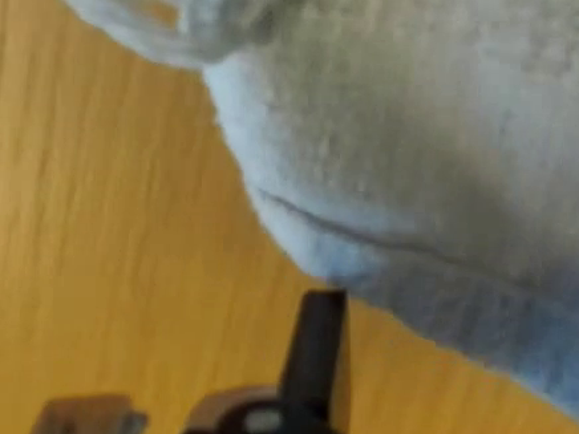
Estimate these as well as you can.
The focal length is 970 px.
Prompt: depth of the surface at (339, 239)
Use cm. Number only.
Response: 14.6

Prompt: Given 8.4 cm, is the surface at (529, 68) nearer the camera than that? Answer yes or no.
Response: no

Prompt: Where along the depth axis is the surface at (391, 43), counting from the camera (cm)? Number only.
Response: 13.4

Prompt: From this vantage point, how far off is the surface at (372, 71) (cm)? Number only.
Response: 13.6

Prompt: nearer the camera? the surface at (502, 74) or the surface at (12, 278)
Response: surface at (502, 74)

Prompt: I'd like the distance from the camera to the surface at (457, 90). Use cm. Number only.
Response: 13.5

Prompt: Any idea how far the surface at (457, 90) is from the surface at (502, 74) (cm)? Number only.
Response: 0.7

